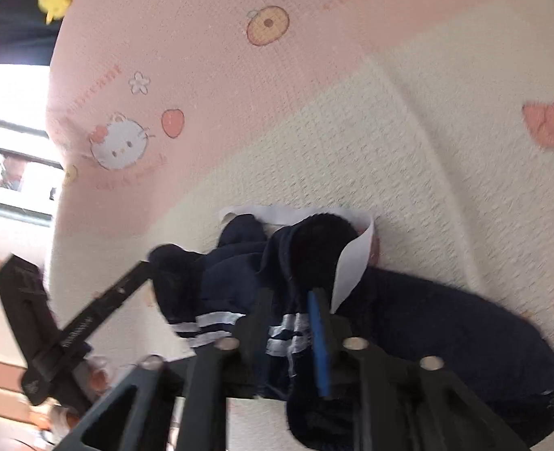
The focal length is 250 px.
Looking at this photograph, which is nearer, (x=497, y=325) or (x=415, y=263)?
(x=497, y=325)

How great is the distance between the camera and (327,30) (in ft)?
0.72

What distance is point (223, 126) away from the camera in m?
0.32

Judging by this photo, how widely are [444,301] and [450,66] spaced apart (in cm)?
16.0

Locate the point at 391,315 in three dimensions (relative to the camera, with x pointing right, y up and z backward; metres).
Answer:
(0.057, -0.046, -0.111)

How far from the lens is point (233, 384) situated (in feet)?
0.20

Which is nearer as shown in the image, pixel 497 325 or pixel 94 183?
pixel 497 325

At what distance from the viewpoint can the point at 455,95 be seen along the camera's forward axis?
11.8cm

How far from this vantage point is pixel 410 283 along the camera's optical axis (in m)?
0.11

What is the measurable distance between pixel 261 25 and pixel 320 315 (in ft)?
1.17

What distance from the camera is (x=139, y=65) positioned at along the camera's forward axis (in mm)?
331

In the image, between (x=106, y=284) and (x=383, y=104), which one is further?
(x=106, y=284)

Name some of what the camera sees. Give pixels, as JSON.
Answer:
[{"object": "bright window", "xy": [1, 151]}, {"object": "white label strip", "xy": [354, 260]}]

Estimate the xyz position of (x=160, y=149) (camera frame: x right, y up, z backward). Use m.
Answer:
(-0.230, 0.148, -0.435)

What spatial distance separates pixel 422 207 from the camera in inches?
5.08

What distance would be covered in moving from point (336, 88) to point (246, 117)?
0.13 m

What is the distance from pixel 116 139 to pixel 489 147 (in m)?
0.58

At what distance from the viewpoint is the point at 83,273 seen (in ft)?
1.16
